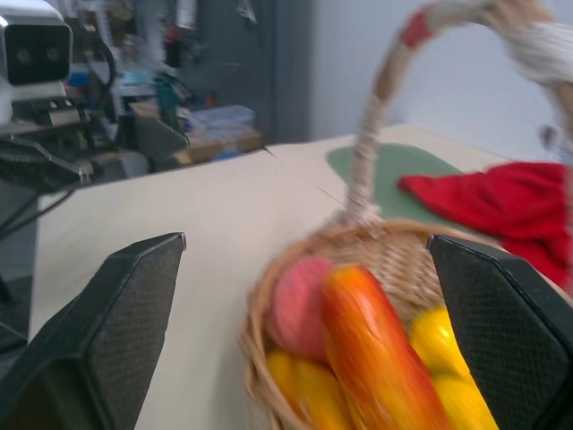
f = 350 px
Find the depth of pixel (468, 188). -> approx. 51.7 cm
whether pixel (72, 140) is farther from the viewer than pixel (472, 357) -> yes
Can you tell how far pixel (362, 211) is from the camera? -> approx. 25.8 cm
What is the true 3D distance from pixel (362, 211) to pixel (374, 349)? -> approx. 10.9 cm
Based on this photo, what's the distance between pixel (472, 357) and pixel (490, 192)? -> approx. 49.2 cm
From where this photo was taken, how far away is pixel (490, 192)? -> approx. 49.7 cm
what depth is pixel (32, 312) at -> approx. 32.4 cm
At what distance from the camera does pixel (374, 349) appear? -> approx. 17.5 cm
